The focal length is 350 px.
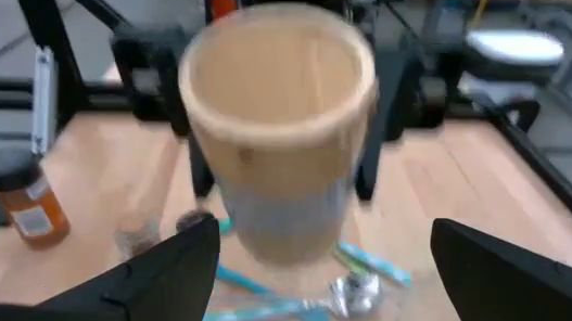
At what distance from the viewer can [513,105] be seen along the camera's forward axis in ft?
2.04

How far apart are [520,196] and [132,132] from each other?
1.897 ft

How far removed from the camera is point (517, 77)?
1623 millimetres

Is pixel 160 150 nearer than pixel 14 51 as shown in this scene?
Yes

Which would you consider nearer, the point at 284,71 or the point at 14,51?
the point at 284,71

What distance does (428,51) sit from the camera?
17.2 centimetres

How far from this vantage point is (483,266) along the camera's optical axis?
8.0 cm

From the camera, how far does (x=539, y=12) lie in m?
3.52

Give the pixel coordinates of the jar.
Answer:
[279,128]

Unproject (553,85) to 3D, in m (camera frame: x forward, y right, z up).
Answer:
(2.693, 2.073, 0.586)

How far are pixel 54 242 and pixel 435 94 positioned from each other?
40.1cm

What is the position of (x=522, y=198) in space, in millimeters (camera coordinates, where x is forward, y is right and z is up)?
(482, 331, -54)

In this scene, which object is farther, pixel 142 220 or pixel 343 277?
pixel 142 220

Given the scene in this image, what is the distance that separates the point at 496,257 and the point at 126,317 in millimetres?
76

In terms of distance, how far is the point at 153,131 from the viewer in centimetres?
55.3

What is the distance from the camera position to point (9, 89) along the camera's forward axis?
0.59 meters

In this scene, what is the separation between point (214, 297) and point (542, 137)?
2.56 meters

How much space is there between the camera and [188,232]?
9.3 centimetres
